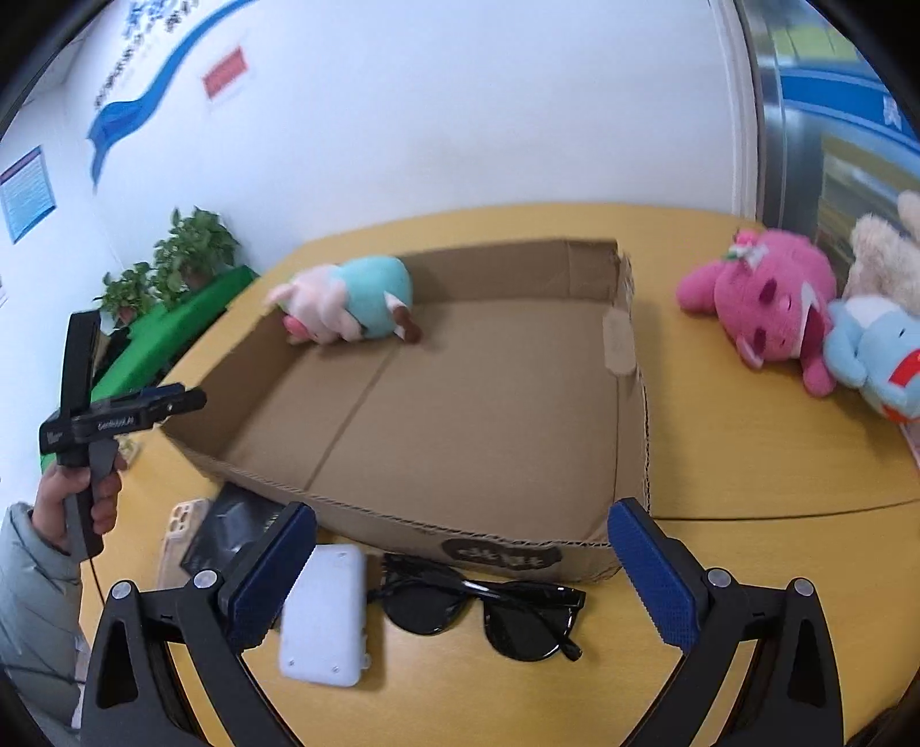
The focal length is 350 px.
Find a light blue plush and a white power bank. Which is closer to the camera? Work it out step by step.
Light blue plush: pixel (368, 278), depth ≈ 38.0 cm
White power bank: pixel (324, 642), depth ≈ 17.5 cm
Compare the depths: 17.5 < 38.0
Closer to the camera: white power bank
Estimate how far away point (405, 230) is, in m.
0.810
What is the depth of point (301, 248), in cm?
97.7
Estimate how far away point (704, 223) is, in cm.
56.4
